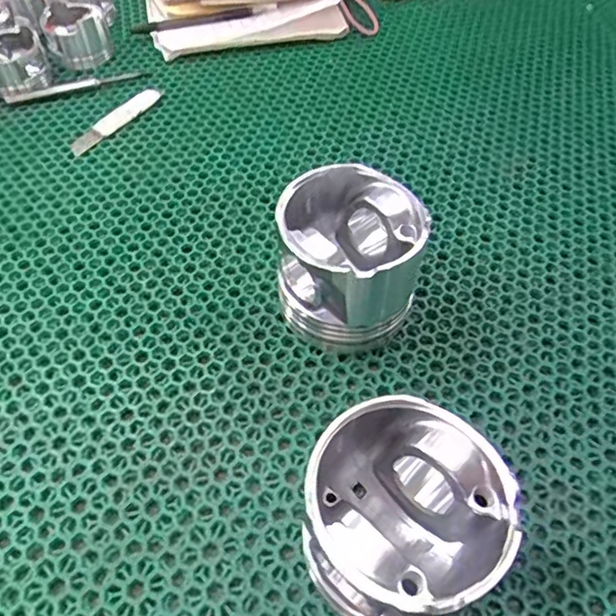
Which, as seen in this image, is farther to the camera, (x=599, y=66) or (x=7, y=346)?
(x=599, y=66)

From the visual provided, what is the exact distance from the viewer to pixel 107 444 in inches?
14.13

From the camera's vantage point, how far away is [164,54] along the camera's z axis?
0.600 meters

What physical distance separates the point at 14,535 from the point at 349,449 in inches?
7.71

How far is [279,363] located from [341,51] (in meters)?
0.393

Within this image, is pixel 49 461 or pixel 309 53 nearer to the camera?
pixel 49 461

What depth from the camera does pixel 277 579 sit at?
317 mm

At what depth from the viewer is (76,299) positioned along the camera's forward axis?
1.390 ft

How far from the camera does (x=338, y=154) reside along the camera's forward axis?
0.523 meters

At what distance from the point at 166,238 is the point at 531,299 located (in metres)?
0.285

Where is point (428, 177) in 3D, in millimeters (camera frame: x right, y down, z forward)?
(106, -115, 509)

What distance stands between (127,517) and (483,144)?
1.431ft

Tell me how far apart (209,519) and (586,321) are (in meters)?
0.294

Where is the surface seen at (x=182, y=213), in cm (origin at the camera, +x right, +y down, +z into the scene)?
(-10.5, -7.9, 47.9)

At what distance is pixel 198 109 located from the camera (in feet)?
1.828

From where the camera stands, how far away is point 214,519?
1.099 feet

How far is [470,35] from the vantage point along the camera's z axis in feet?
2.124

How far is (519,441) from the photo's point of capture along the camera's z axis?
0.366 metres

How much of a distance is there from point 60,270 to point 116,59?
0.938ft

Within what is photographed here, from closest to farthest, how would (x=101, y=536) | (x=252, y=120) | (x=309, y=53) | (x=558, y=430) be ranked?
(x=101, y=536) → (x=558, y=430) → (x=252, y=120) → (x=309, y=53)

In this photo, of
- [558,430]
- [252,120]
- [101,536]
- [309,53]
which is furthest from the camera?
[309,53]

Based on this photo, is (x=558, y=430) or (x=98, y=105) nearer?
(x=558, y=430)

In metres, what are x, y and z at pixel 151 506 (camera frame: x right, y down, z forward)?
(-0.092, 0.116, 0.338)
